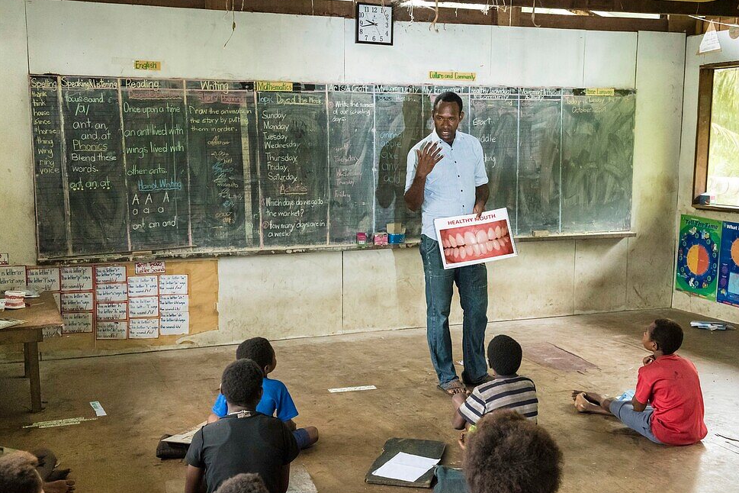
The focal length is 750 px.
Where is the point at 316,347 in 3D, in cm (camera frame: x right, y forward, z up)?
(-41, 581, -79)

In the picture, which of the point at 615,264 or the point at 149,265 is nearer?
the point at 149,265

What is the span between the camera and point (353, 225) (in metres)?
6.12

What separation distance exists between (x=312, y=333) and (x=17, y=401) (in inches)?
92.2

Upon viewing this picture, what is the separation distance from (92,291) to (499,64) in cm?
380

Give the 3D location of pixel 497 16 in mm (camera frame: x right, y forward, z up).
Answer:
(1117, 6532, 2004)

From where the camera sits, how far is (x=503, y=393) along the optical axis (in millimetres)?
3336

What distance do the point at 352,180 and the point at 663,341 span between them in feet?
9.75

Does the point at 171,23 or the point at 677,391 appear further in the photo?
the point at 171,23

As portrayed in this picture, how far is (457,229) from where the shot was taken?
4.74 meters

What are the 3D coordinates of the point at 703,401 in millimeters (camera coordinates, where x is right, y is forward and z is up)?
(2008, 4476, -928)

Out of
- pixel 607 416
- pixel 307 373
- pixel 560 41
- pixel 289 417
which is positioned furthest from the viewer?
pixel 560 41

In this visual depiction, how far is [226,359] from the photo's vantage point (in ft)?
18.0

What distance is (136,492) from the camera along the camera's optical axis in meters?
3.36

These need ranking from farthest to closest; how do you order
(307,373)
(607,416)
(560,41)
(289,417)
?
(560,41) → (307,373) → (607,416) → (289,417)

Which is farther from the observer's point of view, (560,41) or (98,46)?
(560,41)

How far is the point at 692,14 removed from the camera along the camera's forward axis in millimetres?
5228

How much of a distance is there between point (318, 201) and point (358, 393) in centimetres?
183

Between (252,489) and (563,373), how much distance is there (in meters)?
3.82

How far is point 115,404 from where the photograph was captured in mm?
4490

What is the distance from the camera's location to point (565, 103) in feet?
21.9

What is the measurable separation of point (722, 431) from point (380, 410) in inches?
75.9

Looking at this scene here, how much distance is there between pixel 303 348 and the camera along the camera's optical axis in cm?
579
